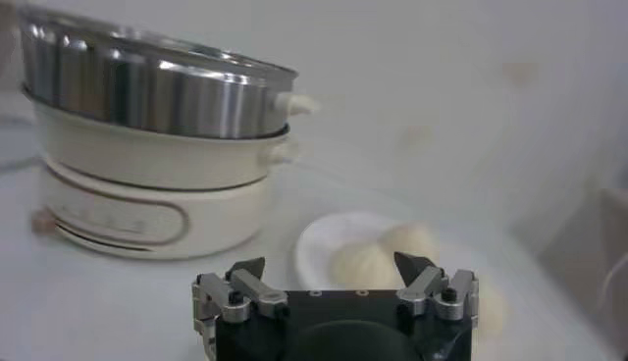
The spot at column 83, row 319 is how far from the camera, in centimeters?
27.0 cm
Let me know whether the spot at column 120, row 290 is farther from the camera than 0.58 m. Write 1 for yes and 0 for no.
0
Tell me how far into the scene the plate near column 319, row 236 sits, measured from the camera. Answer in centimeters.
46.4 cm
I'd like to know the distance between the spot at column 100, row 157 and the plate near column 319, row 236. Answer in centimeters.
28.2 cm
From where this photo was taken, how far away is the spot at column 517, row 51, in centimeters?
62.7 cm
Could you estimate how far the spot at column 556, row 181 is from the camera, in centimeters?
68.2 cm
